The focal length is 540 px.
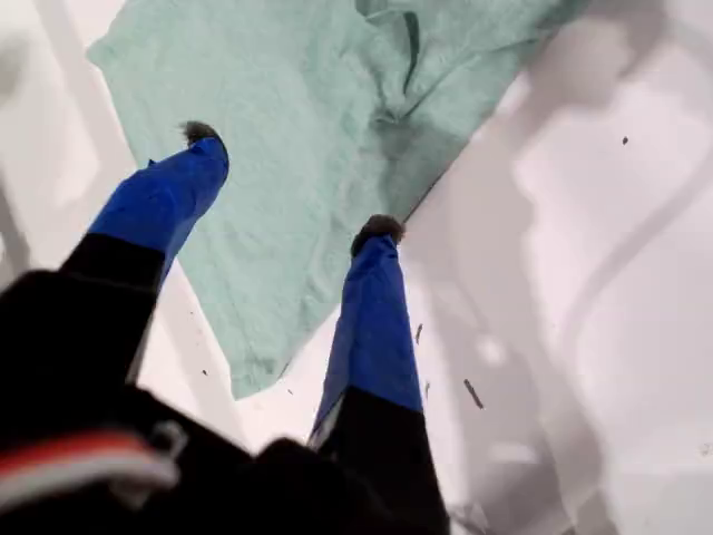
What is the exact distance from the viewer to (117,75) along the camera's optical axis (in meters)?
0.384

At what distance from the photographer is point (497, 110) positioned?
0.884 ft

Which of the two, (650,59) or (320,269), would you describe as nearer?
(650,59)

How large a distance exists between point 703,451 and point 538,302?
9.9cm

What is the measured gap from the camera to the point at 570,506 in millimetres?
286

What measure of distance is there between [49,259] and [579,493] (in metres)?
0.414

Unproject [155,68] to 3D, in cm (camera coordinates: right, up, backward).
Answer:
(-13.3, 13.4, -36.9)

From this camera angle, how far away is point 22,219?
1.480 feet

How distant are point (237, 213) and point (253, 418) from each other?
0.140 meters

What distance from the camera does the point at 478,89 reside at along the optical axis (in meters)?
0.263

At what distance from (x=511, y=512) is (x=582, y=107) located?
0.213 m

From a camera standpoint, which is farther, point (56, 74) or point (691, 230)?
point (56, 74)

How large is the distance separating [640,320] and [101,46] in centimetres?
37.7

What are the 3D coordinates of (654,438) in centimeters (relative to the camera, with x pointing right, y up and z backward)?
(14.3, -8.2, -26.3)

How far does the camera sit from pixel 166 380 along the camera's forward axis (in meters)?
0.405

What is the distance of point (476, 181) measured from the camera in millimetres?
280

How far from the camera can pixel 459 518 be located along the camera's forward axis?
31.5 centimetres

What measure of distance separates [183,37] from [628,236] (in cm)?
28.8

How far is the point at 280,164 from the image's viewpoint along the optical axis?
332 mm

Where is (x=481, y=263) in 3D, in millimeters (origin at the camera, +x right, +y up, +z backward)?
(67, 2, -285)
